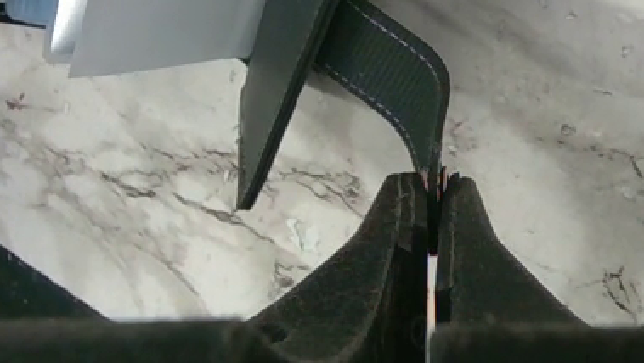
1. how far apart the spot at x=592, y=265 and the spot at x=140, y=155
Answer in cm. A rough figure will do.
18
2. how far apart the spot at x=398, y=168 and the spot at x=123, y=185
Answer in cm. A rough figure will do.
13
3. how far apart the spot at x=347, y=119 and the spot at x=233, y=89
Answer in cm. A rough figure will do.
5
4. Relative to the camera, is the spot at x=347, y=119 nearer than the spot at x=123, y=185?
yep
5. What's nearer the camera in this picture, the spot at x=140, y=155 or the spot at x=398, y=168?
spot at x=398, y=168
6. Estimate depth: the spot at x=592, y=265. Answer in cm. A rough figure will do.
20
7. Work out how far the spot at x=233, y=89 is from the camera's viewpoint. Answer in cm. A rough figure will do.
26
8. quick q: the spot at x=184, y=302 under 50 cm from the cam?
yep
